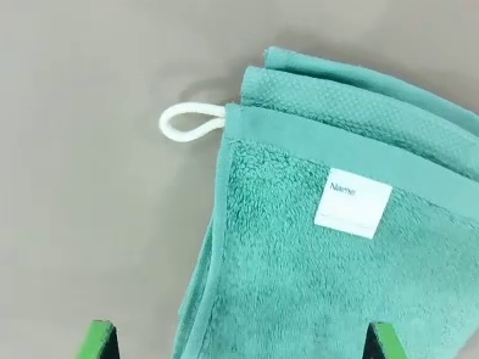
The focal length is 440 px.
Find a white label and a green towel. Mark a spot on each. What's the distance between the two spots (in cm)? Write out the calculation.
White label: at (352, 202), depth ≈ 19.9 cm
Green towel: at (285, 296), depth ≈ 22.4 cm
Offset in the image plane ≈ 5.7 cm
Depth offset = 22.4 − 19.9 = 2.5 cm
Total distance = √(offset in the image plane² + depth offset²) = √(5.7² + 2.5²) = 6.2 cm
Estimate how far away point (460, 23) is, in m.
0.18
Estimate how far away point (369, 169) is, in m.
0.19
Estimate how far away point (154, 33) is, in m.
0.20
